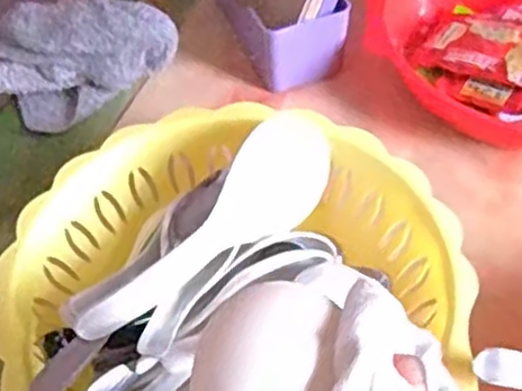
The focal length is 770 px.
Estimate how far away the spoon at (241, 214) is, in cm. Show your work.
Opposite edges: (85, 341), (318, 123)
Physical size parallel to the image plane ≈ 18.0 cm
Apparent size = √((318 − 85)² + (341 − 123)²) = 319 px
Distance from the camera = focal length × physical size / apparent size = 770 × 18.0 / 319 = 43.4 cm
